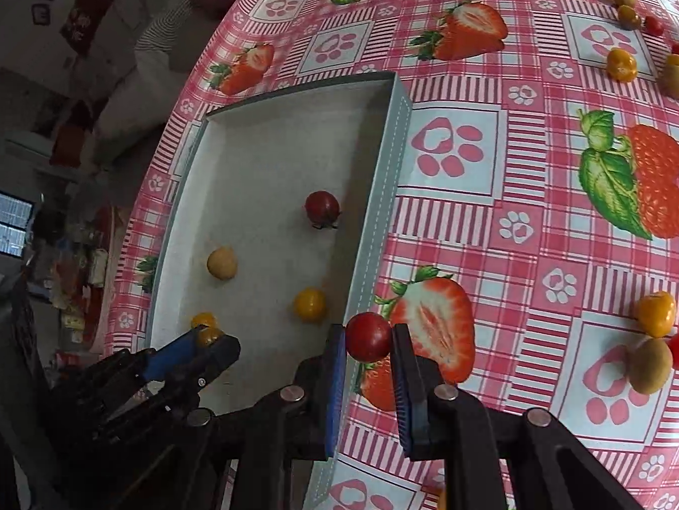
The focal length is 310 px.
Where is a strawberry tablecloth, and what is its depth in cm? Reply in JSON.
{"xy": [525, 175], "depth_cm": 15.7}
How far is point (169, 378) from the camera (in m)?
0.131
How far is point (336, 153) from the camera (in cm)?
21.5
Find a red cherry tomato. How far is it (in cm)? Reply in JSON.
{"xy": [368, 336], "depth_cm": 11.6}
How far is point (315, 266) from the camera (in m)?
0.202
